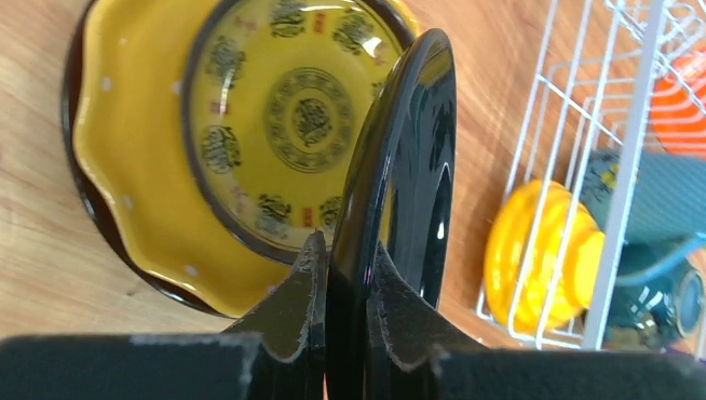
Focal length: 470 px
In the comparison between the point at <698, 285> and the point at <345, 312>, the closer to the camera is the point at <345, 312>.
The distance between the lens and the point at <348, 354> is 9 cm.
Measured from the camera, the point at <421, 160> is 19 cm away.
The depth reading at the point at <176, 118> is 20 cm.
